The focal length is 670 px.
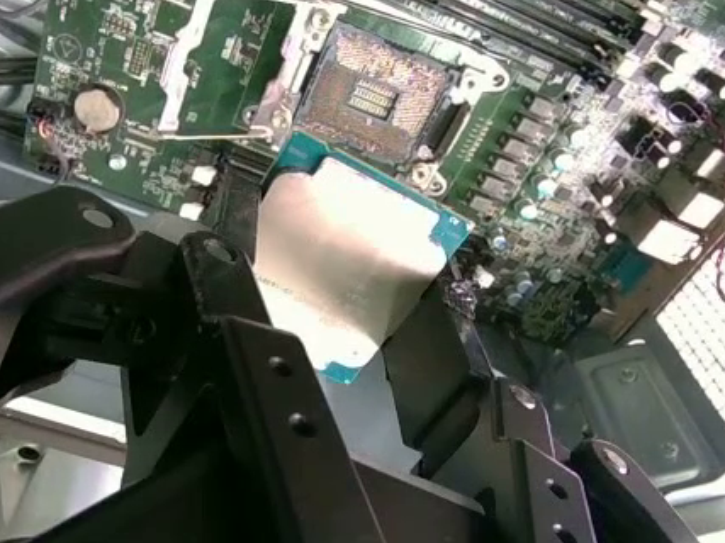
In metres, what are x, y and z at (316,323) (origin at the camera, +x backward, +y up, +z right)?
(-0.147, -0.011, -0.010)

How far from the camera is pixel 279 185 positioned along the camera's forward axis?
0.463 feet

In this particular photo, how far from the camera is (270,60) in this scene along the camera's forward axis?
29.2 centimetres

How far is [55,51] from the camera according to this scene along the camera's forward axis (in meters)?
0.28

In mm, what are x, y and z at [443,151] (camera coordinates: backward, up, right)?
(-317, 55, 37)

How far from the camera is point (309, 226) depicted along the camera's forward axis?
0.470 feet

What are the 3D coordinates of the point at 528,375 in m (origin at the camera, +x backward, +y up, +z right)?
(-0.350, -0.053, 0.084)

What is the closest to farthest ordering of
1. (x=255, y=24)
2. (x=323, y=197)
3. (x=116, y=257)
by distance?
(x=116, y=257)
(x=323, y=197)
(x=255, y=24)

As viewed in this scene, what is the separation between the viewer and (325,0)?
276 mm

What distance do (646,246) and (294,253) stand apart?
23.0 centimetres

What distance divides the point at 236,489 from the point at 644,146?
11.52 inches

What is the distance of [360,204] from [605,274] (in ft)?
0.83

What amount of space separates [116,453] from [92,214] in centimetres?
13.7

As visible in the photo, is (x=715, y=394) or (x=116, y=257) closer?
(x=116, y=257)

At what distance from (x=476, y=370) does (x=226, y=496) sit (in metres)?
0.07

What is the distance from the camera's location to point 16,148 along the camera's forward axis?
0.31 m

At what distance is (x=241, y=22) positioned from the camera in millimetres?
283

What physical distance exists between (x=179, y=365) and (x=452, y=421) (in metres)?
0.05

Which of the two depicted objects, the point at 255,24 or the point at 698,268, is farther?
the point at 698,268

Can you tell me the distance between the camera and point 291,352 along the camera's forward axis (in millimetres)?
89

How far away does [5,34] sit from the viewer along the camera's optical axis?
28.9 centimetres

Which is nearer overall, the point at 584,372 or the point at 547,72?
the point at 547,72

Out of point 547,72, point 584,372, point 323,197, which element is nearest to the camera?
point 323,197
